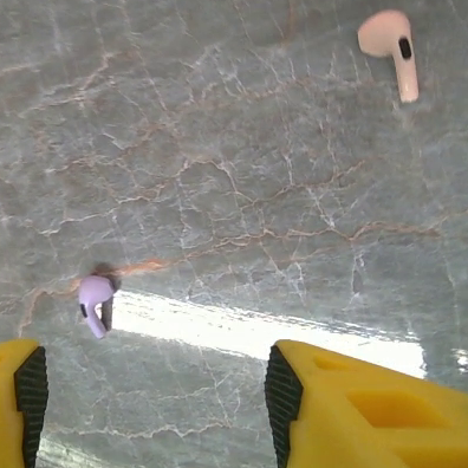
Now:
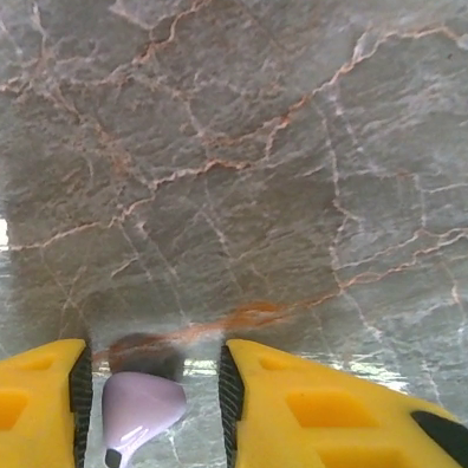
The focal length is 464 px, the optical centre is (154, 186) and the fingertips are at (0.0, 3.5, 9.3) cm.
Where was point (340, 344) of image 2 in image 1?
[187, 286]
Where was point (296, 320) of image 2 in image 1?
[169, 270]
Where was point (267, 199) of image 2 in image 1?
[158, 214]
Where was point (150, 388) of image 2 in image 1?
[106, 282]
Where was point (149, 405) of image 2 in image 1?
[104, 288]
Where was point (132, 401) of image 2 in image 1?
[96, 285]
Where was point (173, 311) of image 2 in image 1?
[123, 256]
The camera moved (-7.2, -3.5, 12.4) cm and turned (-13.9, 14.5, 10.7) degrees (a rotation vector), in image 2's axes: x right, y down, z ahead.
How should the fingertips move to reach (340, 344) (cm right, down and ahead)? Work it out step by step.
Match in image 1: (187, 286)
Lens distortion: small
With the camera's turn undone = (187, 286) rotated by (13.9, -14.5, -10.7) degrees = (77, 176)
Shift in x = 77 − 340 = -263 px
Pixels from centre = 77 − 154 = -77 px
Depth = (focal length × move right − pixels from centre × move ahead) / shift = (464 × (-7.2) − (-77) × 12.4) / (-263) = (-3340.8 − (-954.8)) / (-263) = -2386 / (-263) = 9.1 cm
Right of the camera = (x − centre x) × depth / focal length = (340 − 154) × 9.1 / 464 = 3.6 cm
Down from the camera = (y − centre y) × depth / focal length = (344 − 186) × 9.1 / 464 = 3.1 cm
From the fingertips = (right, down, depth) − fingertips = (3.6, 3.1, 9.1) − (0.0, 3.5, 9.3) = (3.6, -0.4, -0.2) cm
If I closed now, would that point be between the fingertips? maybe
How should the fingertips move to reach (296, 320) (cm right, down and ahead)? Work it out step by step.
Match in image 1: (169, 270)
Lens distortion: small
With the camera's turn undone = (169, 270) rotated by (13.9, -14.5, -10.7) degrees = (56, 164)
Shift in x = 56 − 296 = -240 px
Pixels from centre = 56 − 154 = -98 px
Depth = (focal length × move right − pixels from centre × move ahead) / shift = (464 × (-7.2) − (-98) × 12.4) / (-240) = (-3340.8 − (-1215.2)) / (-240) = -2125.6 / (-240) = 8.9 cm
Right of the camera = (x − centre x) × depth / focal length = (296 − 154) × 8.9 / 464 = 2.7 cm
Down from the camera = (y − centre y) × depth / focal length = (320 − 186) × 8.9 / 464 = 2.6 cm
From the fingertips = (right, down, depth) − fingertips = (2.7, 2.6, 8.9) − (0.0, 3.5, 9.3) = (2.7, -0.9, -0.4) cm
If I closed now, would that point be between the fingertips? maybe
